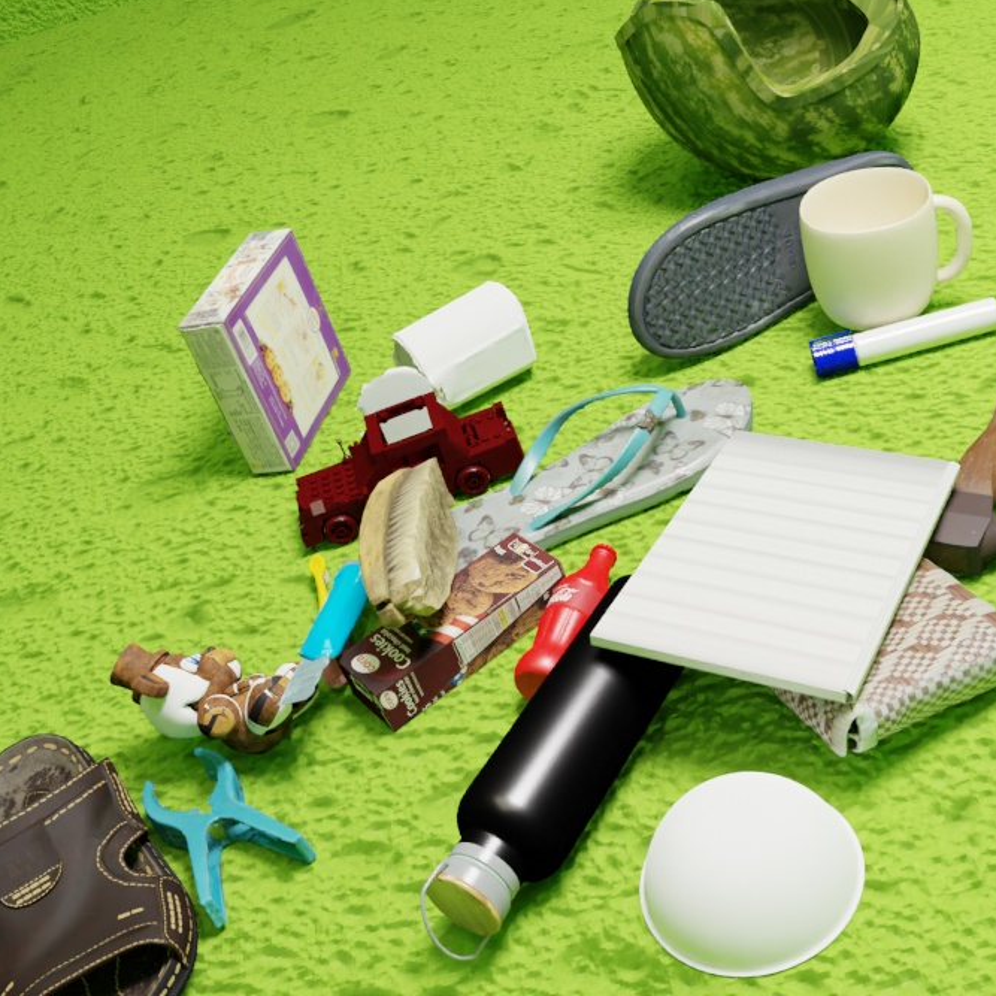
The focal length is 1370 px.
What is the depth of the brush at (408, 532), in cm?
86.8
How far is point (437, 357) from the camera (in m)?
1.032
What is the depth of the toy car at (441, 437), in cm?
99.1
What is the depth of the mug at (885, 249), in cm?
100.4
